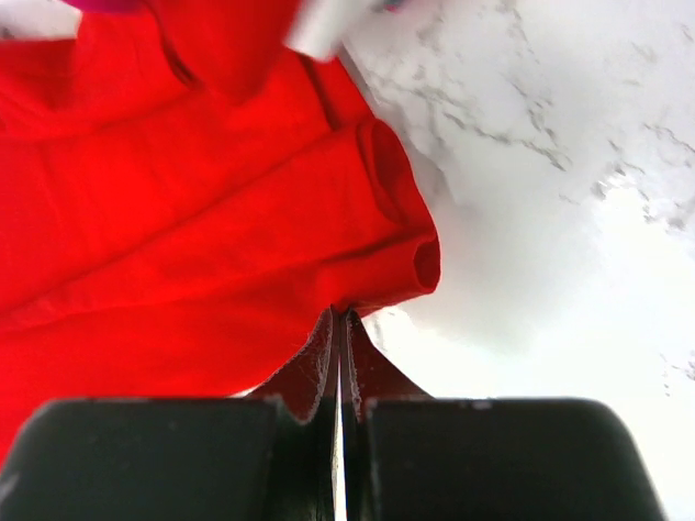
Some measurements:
Seen from the camera, the spot at pixel (x=69, y=242) lies at a depth of 0.215 meters.
A straight line from the spot at pixel (x=138, y=325) to the spot at pixel (x=69, y=242) would be 0.059 meters long.
The z-distance from the camera to the spot at pixel (x=261, y=136) is 0.173 meters.
Comparing how far the spot at pixel (x=43, y=363) and the spot at pixel (x=258, y=208) are from the camera, the farther is the spot at pixel (x=43, y=363).
Comparing the spot at pixel (x=138, y=325) and the spot at pixel (x=299, y=23), the more distant object is the spot at pixel (x=138, y=325).
Along the camera's viewing axis, the spot at pixel (x=27, y=357) is 0.231 meters out.
